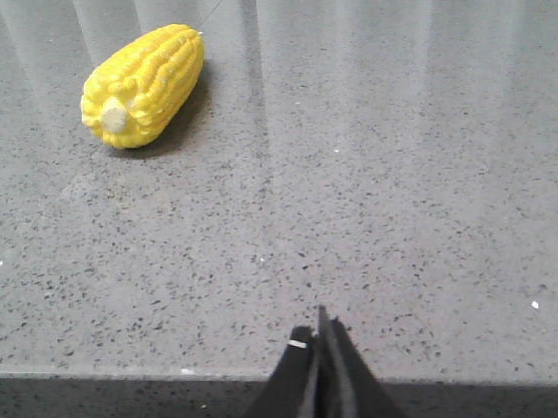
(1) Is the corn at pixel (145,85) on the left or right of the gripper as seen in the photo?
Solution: Left, no doubt.
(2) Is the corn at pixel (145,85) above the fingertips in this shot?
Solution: Yes.
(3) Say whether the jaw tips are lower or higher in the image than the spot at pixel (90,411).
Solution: In the image, the jaw tips appear higher than the spot at pixel (90,411).
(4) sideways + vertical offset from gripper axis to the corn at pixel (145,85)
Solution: It's 0.098 m left and 0.048 m up.
